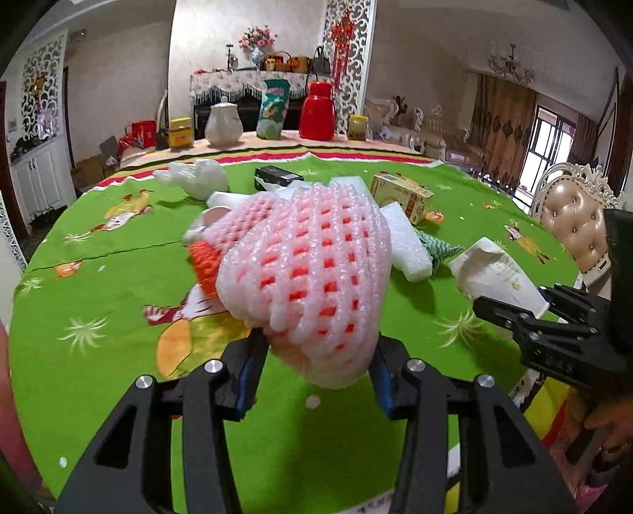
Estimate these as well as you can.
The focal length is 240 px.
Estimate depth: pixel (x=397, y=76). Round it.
114 inches

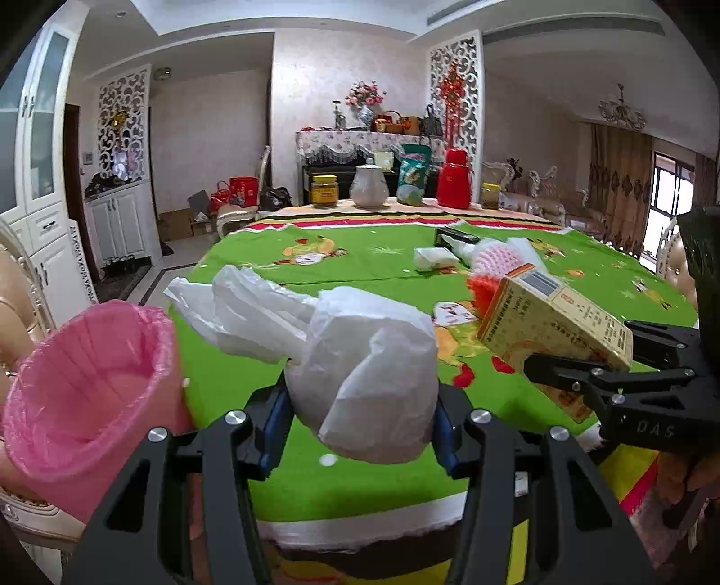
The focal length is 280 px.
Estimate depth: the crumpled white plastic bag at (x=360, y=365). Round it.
3 inches

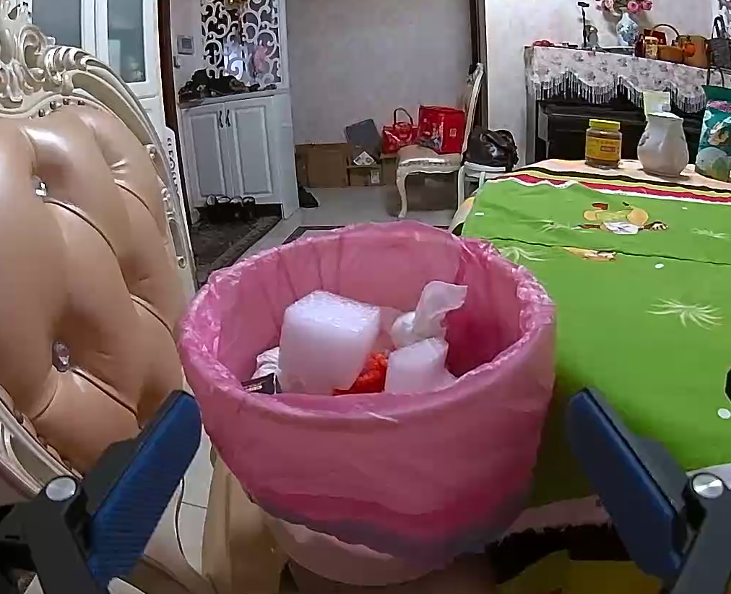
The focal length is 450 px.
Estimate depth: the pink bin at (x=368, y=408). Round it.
8 inches

